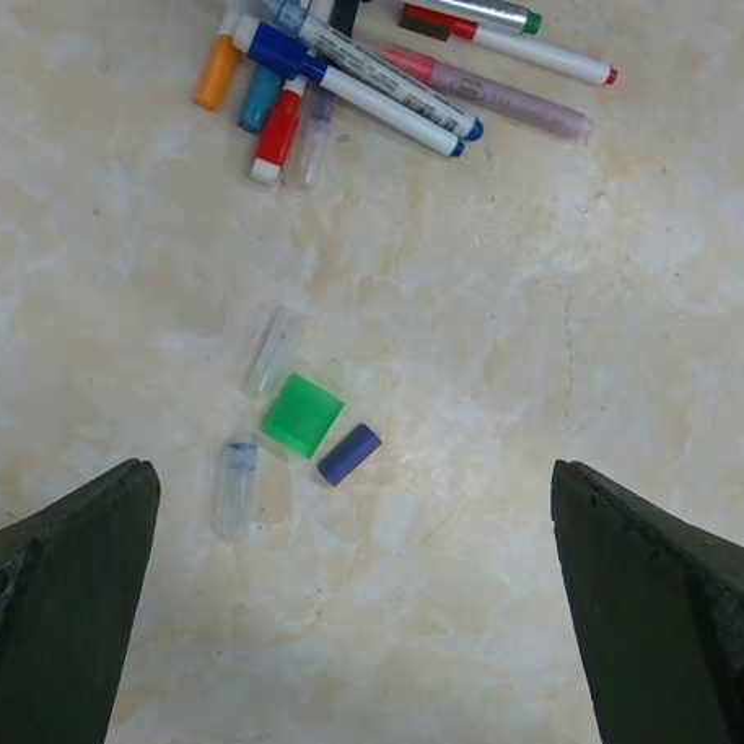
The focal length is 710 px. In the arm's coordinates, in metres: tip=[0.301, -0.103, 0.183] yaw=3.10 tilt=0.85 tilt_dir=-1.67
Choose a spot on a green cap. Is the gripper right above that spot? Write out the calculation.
Green cap: pixel (303, 411)
Going straight down, the gripper lands at: (326, 426)
Error right in the image: about -0.010 m
Error up in the image: about 0.007 m
Image right, in the arm's axes = (cos(yaw), sin(yaw)) = (cos(3.10), sin(3.10)) = (-0.999, 0.042)
Image up, in the arm's axes = (-sin(yaw), cos(yaw)) = (-0.042, -0.999)
Move = error right * image right + error up * image up = -0.010 * (-0.999, 0.042) + 0.007 * (-0.042, -0.999) = (0.010, -0.007) m
New position = tip + move = (0.301, -0.103) + (0.010, -0.007) = (0.311, -0.110) m
Length of the move = sqrt(0.010^2 + (-0.007)^2) = 0.012 m
Lined up (within 0.02 m)? 0.012 < 0.02, so yes
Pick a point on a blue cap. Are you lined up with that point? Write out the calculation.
Blue cap: pixel (362, 440)
Going straight down, the gripper lands at: (326, 426)
Error right in the image: about 0.016 m
Error up in the image: about -0.006 m
Image right, in the arm's axes = (cos(yaw), sin(yaw)) = (cos(3.10), sin(3.10)) = (-0.999, 0.042)
Image up, in the arm's axes = (-sin(yaw), cos(yaw)) = (-0.042, -0.999)
Move = error right * image right + error up * image up = 0.016 * (-0.999, 0.042) + (-0.006) * (-0.042, -0.999) = (-0.016, 0.007) m
New position = tip + move = (0.301, -0.103) + (-0.016, 0.007) = (0.285, -0.096) m
Length of the move = sqrt((-0.016)^2 + 0.007^2) = 0.017 m
Lined up (within 0.02 m)? 0.017 < 0.02, so yes
